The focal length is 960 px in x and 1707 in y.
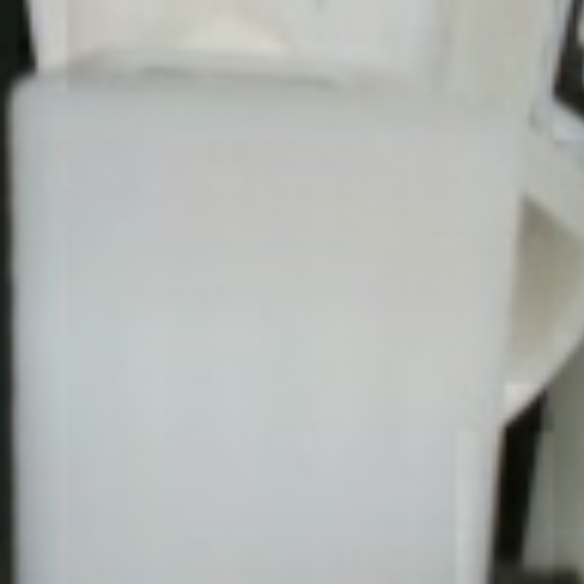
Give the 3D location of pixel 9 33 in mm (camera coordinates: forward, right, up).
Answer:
(164, -50, 25)

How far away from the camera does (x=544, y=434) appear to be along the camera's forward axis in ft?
0.621

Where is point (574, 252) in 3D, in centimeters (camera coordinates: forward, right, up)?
(16.0, 4.4, 0.4)

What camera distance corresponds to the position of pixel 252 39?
0.162m

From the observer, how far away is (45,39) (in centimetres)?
13.6

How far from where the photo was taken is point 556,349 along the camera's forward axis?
0.157 m

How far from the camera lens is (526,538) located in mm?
192

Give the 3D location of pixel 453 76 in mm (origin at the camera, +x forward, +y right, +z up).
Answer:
(152, 25, 19)

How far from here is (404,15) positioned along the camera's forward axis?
16.5cm

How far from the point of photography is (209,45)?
0.161 metres

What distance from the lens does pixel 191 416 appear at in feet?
0.227

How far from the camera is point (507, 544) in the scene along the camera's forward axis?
19.1 centimetres
